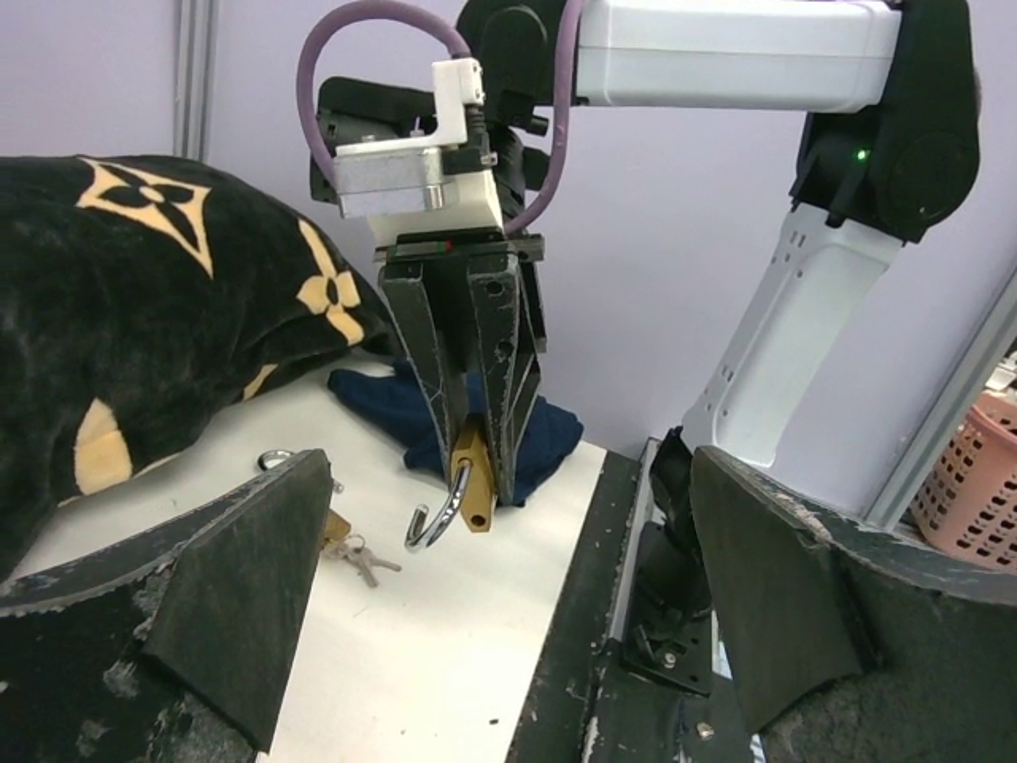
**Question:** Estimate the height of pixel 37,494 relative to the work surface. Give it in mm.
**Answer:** 49

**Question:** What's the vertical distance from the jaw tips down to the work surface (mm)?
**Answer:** 274

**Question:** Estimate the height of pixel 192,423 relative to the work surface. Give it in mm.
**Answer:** 58

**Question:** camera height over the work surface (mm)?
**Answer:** 349

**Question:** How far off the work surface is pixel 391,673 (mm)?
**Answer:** 0

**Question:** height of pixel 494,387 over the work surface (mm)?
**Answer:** 227

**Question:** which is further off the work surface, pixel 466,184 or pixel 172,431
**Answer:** pixel 466,184

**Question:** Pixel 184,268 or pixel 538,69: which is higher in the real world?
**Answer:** pixel 538,69

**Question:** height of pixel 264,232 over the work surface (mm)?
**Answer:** 173

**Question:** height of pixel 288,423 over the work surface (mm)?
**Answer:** 0

